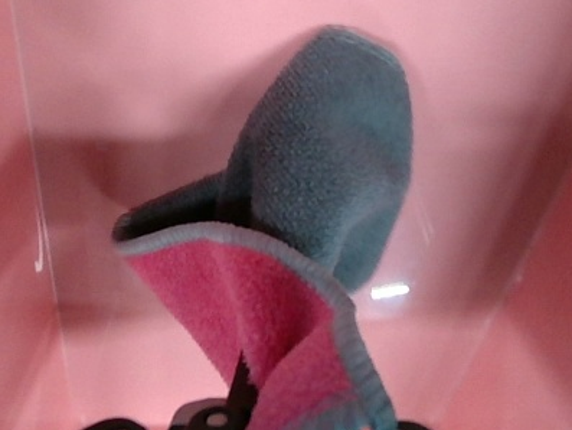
Need depth of the point at [539, 117] from the camera. (in mm)
216

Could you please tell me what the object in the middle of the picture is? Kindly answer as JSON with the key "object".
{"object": "cloth"}

Estimate depth: the point at [51, 108]. (in mm)
202

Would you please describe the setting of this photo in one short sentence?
The photo shows the inside of a smooth pink container.

From the point at [107, 101], how far is the cloth @ [332, 152] in mm?
86

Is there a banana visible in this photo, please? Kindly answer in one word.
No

Which is the more distant of the cloth @ [332, 152] and the point at [107, 101]?
point at [107, 101]

